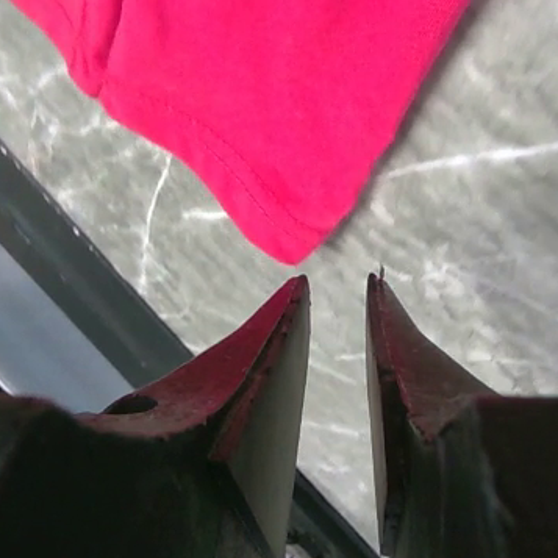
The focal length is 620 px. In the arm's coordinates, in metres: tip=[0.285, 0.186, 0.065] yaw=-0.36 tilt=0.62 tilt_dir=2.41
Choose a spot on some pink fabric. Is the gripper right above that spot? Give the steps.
Pink fabric: at (257, 3)
Where the gripper would land: (440, 187)
Offset right in the picture ~ -0.060 m
Offset up in the picture ~ 0.046 m
Picture right, in the arm's axes = (cos(yaw), sin(yaw)) = (cos(-0.36), sin(-0.36)) = (0.936, -0.352)
Picture up, in the arm's axes = (-sin(yaw), cos(yaw)) = (0.352, 0.936)
Move = offset right * picture right + offset up * picture up = -0.060 * (0.936, -0.352) + 0.046 * (0.352, 0.936) = (-0.040, 0.064) m
Goal = tip + move = (0.285, 0.186) + (-0.040, 0.064) = (0.245, 0.250) m
Distance to move = sqrt((-0.040)**2 + 0.064**2) = 0.075 m
Lined up (within 0.02 m)? 0.075 >= 0.02, so no
